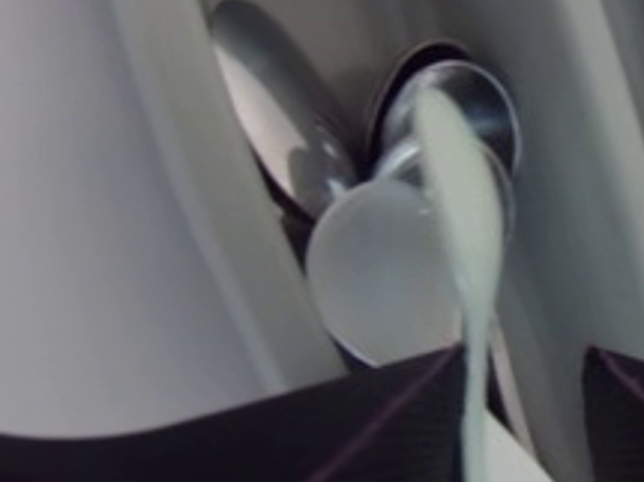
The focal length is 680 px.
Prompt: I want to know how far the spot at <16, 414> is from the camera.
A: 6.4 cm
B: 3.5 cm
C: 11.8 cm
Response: C

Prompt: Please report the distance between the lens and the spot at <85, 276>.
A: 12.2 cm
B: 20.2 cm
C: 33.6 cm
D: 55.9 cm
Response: A

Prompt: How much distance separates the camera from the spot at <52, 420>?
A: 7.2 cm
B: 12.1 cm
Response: B

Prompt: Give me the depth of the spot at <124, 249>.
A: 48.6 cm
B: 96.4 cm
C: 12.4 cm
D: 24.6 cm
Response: C

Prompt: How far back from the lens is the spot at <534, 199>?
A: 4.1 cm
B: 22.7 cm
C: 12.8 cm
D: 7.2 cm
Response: C

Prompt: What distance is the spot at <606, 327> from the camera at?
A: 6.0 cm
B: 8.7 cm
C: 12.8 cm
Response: C

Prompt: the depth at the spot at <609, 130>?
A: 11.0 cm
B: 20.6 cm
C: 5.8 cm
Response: A

